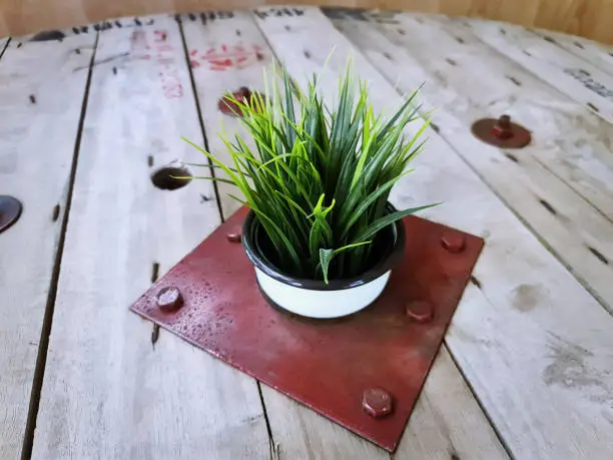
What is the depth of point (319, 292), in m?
0.515
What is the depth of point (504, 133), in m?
0.822
